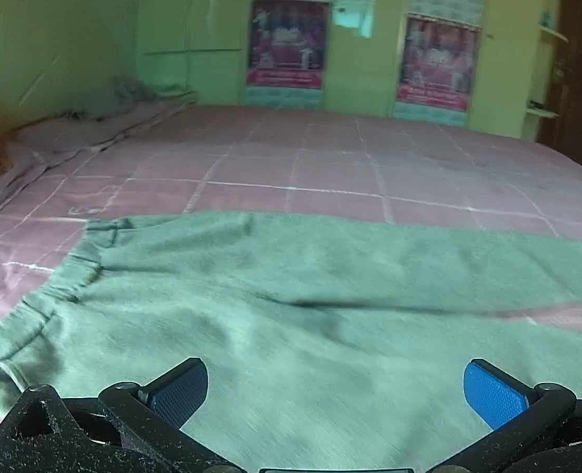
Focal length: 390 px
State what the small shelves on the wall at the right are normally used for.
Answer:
They are normally used for holding or displaying small items.
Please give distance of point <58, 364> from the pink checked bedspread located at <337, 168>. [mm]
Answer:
554
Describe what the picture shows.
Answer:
A green garment lies spread out on a pink checked cover in a room with green walls and two posters, with black and blue gripper fingers at the bottom edge.
